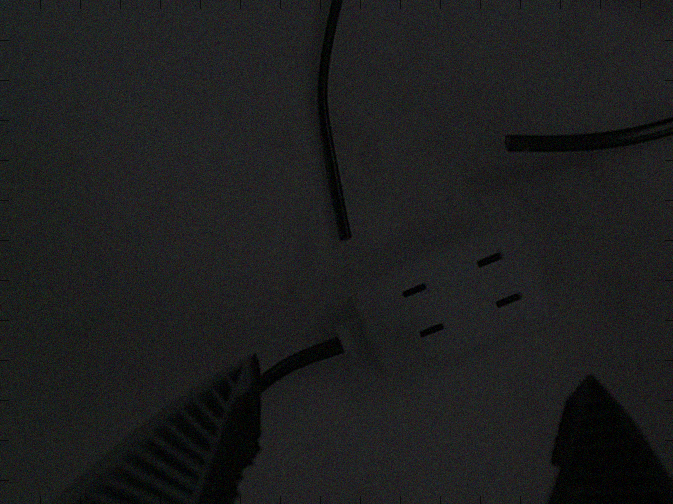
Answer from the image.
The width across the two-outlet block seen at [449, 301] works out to 28 mm.
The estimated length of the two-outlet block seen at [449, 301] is 56 mm.
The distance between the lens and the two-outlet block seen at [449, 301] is 162 mm.
